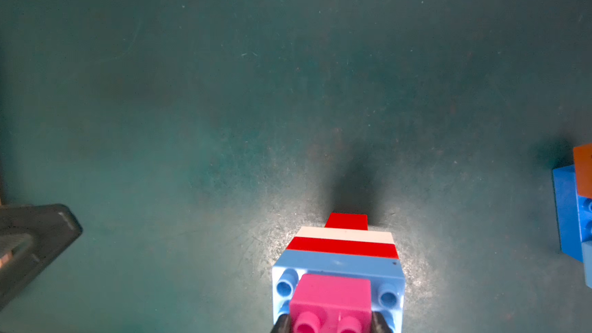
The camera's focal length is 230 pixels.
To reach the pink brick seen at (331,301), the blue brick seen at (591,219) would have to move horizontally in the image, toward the left.
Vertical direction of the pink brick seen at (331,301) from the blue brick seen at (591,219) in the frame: down
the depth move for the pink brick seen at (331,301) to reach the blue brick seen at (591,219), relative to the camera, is farther
